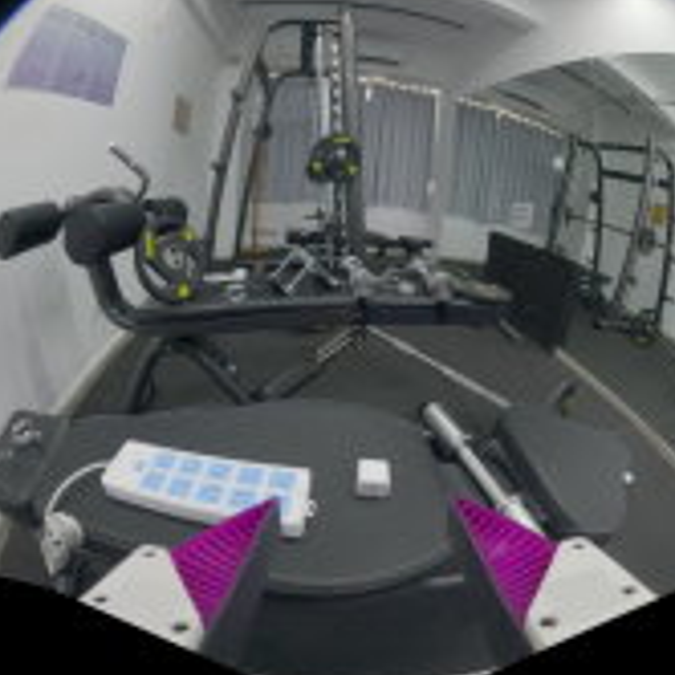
[request] Where along the depth axis is pixel (107, 437), counting from the camera in centimetres?
[reply] 51
[request] Where along the depth axis is pixel (489, 351), counting from the camera in centimetres?
[reply] 219
[request] Where along the depth axis is pixel (550, 119), counting from the camera in centimetres?
[reply] 377
[request] Where along the depth axis is pixel (624, 530), counting from the camera in centimetres?
[reply] 84
[request] Where along the depth axis is pixel (624, 164), counting from the camera in centimetres?
[reply] 320
[request] Where along the depth axis is pixel (298, 550), counting from the camera in centimetres?
[reply] 36
[request] How far does pixel (624, 530) sit from pixel (489, 351) in centimetres?
[reply] 149
[request] Determine whether pixel (270, 144) is positioned at a distance of less than 200 cm from the camera.
[reply] No
